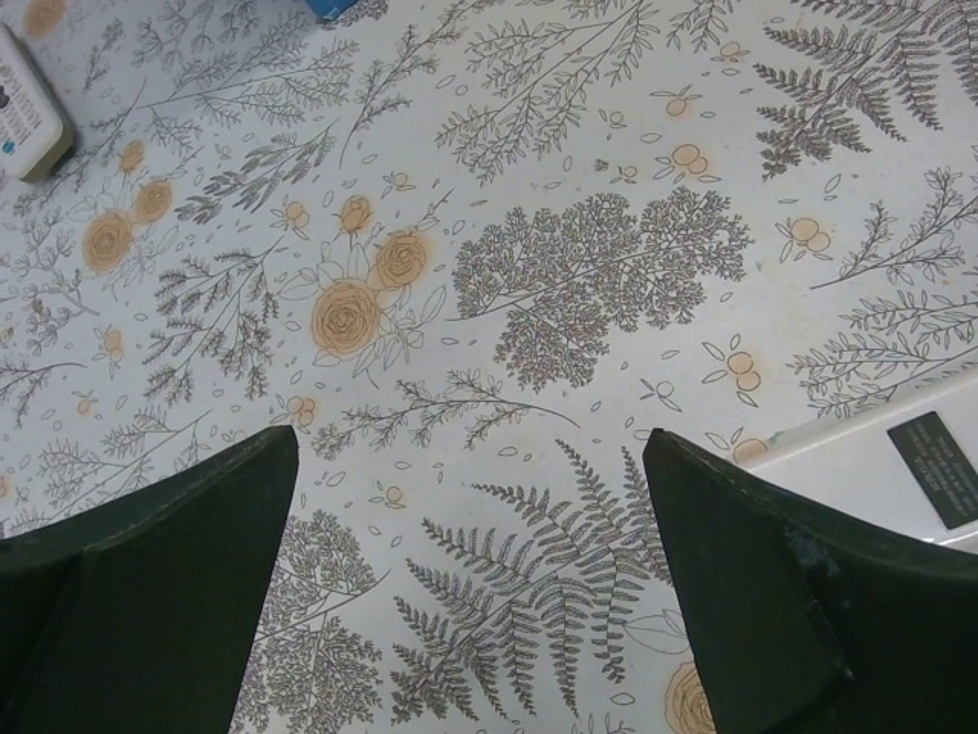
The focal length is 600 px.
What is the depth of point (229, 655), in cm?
11.2
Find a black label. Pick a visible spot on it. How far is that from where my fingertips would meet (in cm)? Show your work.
Where the fingertips would meet: at (471, 445), depth ≈ 14.9 cm
Black label: at (902, 450), depth ≈ 20.6 cm
Ahead = object depth − fingertip depth = 20.6 − 14.9 = 5.7 cm
Right of the fingertips ≈ 14.9 cm
Down from the fingertips ≈ 0.9 cm
Straight-line distance = √(ahead² + right² + down²) = √(5.7² + 14.9² + 0.9²) = 16.0 cm
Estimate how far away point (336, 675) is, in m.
0.28
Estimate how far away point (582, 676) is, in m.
0.24
